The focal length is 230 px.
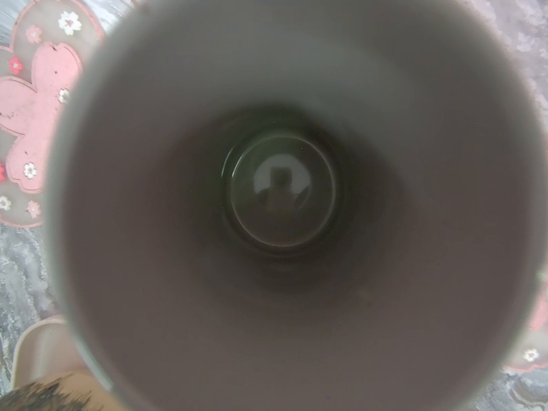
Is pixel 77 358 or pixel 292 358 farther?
pixel 77 358

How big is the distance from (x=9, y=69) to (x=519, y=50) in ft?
1.138

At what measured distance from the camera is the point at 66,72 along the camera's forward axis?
16.1 centimetres

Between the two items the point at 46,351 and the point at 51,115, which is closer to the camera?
the point at 51,115

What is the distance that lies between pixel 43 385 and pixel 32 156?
143 mm

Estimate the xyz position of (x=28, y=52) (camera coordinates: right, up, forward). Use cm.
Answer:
(-17.0, 10.0, 16.1)

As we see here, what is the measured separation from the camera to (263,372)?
0.068 meters

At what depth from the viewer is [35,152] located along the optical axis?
16.9 centimetres

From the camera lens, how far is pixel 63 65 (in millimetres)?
161

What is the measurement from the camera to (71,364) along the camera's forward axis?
0.186 m

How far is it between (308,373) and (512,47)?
8.57 inches

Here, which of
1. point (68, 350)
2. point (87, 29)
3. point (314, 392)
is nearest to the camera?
point (314, 392)

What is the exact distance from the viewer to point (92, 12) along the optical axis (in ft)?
0.512

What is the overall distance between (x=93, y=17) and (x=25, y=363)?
242 mm

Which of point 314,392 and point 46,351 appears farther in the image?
point 46,351

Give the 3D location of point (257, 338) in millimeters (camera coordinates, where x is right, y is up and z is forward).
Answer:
(-6, -43, 81)

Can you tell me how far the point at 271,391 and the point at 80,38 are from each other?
225 mm

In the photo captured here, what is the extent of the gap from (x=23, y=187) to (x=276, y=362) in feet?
0.718

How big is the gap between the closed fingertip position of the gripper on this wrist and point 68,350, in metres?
0.193

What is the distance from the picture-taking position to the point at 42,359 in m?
0.186

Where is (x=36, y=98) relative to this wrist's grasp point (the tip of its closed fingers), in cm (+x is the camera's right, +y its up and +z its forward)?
(-16.8, 11.9, 6.9)

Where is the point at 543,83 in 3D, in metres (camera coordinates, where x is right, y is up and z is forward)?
(0.178, 0.075, 0.147)

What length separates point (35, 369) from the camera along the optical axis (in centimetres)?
18.6

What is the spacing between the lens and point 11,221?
17.8 cm

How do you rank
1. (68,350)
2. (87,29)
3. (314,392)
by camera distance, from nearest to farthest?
(314,392) < (87,29) < (68,350)

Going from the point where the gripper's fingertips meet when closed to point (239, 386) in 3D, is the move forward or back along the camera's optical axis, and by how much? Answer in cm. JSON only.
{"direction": "back", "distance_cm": 3.3}

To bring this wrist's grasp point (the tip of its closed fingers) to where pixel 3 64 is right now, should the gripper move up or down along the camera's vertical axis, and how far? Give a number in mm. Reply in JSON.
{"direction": "up", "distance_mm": 141}
